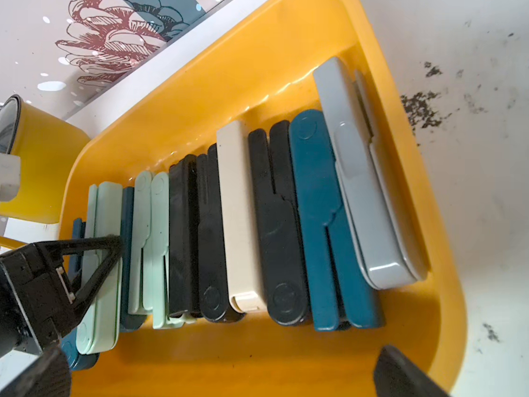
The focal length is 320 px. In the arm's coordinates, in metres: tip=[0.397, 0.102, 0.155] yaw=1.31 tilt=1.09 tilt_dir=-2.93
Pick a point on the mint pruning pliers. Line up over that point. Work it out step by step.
Mint pruning pliers: pixel (108, 206)
Where the gripper would land: (374, 356)
Gap right in the picture ≈ -0.219 m
Gap up in the picture ≈ 0.125 m
Picture right, in the arm's axes = (cos(yaw), sin(yaw)) = (cos(1.31), sin(1.31)) = (0.258, 0.966)
Picture up, in the arm's axes = (-sin(yaw), cos(yaw)) = (-0.966, 0.258)
Move = gap right × picture right + gap up × picture up = -0.219 × (0.258, 0.966) + 0.125 × (-0.966, 0.258) = (-0.177, -0.179) m
Target = tip + move = (0.397, 0.102) + (-0.177, -0.179) = (0.220, -0.077) m
Distance to move = √((-0.177)² + (-0.179)²) = 0.252 m
Lined up before moving (within 0.02 m)? 0.252 ≥ 0.02, so no
